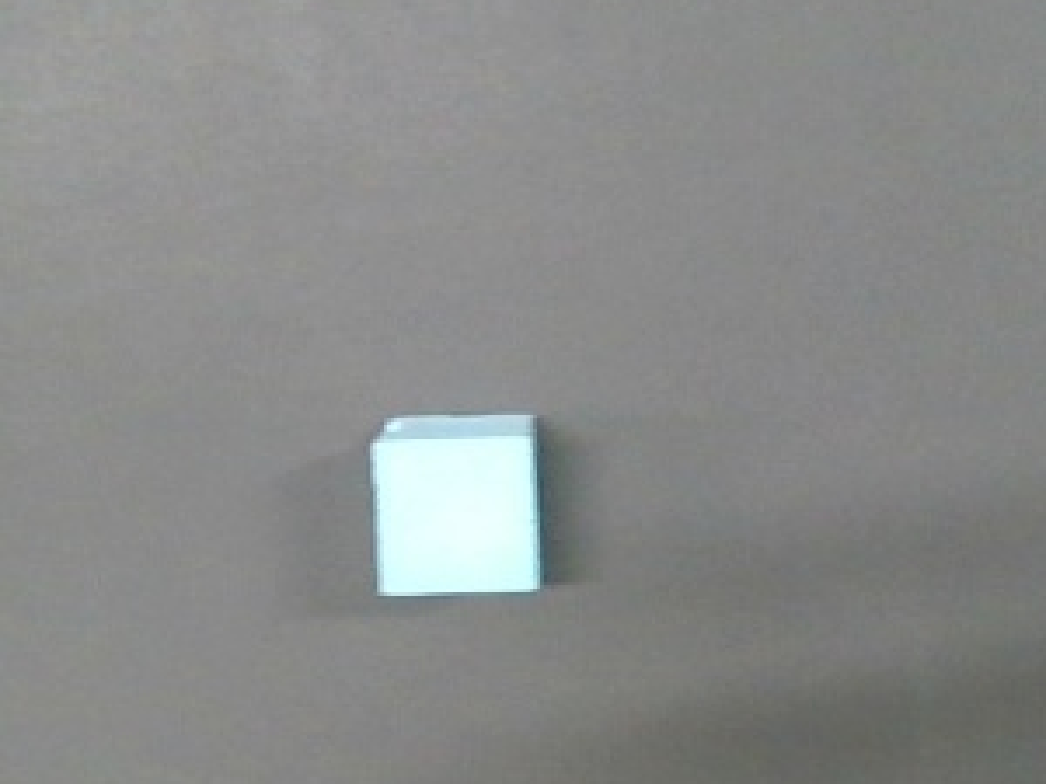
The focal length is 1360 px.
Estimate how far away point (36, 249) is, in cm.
53.7
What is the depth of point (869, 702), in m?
0.585
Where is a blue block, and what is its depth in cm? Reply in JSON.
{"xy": [455, 510], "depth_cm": 49.7}
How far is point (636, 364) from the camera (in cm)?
55.0
